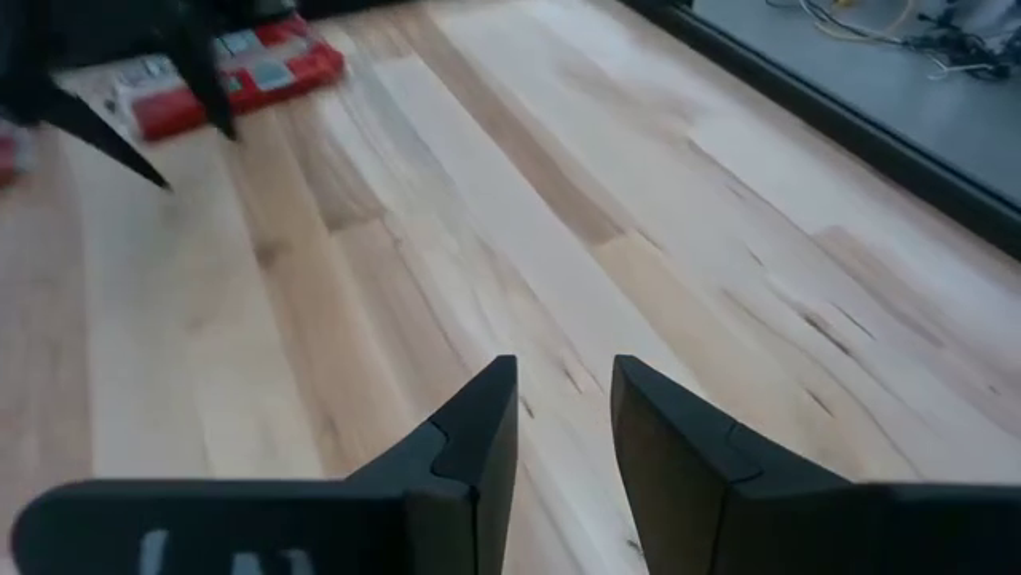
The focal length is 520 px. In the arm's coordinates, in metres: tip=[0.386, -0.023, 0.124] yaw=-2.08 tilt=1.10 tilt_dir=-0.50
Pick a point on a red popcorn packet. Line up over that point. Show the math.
Red popcorn packet: at (278, 61)
Going straight down, the gripper lands at: (551, 559)
Offset right in the image ≈ -0.209 m
Offset up in the image ≈ 0.361 m
Image right, in the arm's axes = (cos(yaw), sin(yaw)) = (cos(-2.08), sin(-2.08)) = (-0.487, -0.873)
Image up, in the arm's axes = (-sin(yaw), cos(yaw)) = (0.873, -0.487)
Move = offset right × image right + offset up × image up = -0.209 × (-0.487, -0.873) + 0.361 × (0.873, -0.487) = (0.417, 0.007) m
Goal = tip + move = (0.386, -0.023) + (0.417, 0.007) = (0.803, -0.016) m
Distance to move = √(0.417² + 0.007²) = 0.417 m
Lined up before moving (within 0.02 m)? 0.417 ≥ 0.02, so no
